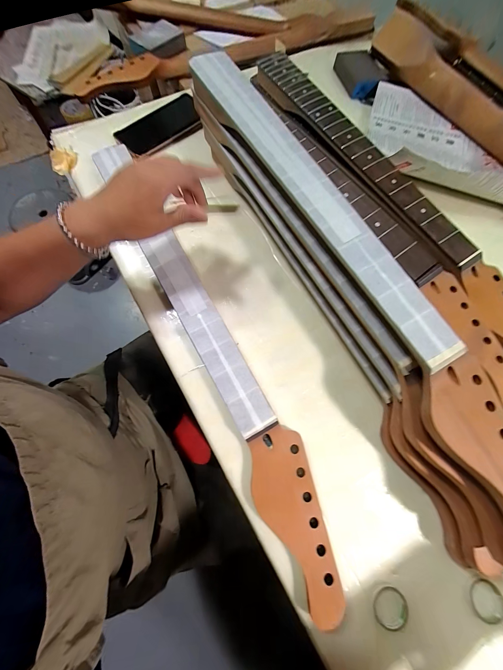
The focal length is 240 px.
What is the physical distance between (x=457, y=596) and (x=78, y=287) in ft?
4.883

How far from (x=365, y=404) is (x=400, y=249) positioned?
20.4 cm

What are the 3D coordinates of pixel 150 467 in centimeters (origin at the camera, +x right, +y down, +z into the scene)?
(-17.1, 22.6, 41.5)

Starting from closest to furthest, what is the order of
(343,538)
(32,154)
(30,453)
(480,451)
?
(30,453), (480,451), (343,538), (32,154)

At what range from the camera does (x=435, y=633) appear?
0.789ft

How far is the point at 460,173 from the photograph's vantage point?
35.5 centimetres

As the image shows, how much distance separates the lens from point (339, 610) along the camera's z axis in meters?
0.234

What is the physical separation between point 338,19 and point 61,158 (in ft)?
2.438

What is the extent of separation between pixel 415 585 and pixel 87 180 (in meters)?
0.695

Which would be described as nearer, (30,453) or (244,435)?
(30,453)

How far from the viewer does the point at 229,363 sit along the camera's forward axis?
0.955 feet

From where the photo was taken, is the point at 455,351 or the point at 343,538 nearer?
the point at 455,351

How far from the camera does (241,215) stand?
0.388 meters

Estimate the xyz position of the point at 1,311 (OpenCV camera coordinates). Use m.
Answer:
(-0.313, -0.029, 0.306)

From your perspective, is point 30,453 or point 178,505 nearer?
point 30,453

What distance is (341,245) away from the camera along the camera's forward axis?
0.250 metres

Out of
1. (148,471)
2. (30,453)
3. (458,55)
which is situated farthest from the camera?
(458,55)

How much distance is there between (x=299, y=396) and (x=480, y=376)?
0.177 metres

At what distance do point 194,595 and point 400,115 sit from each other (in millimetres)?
1450

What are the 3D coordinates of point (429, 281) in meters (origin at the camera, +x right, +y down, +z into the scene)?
(0.225, -0.068, 0.309)

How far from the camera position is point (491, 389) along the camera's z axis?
0.748 feet

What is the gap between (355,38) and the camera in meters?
0.526

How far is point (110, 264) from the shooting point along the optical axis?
121.2cm
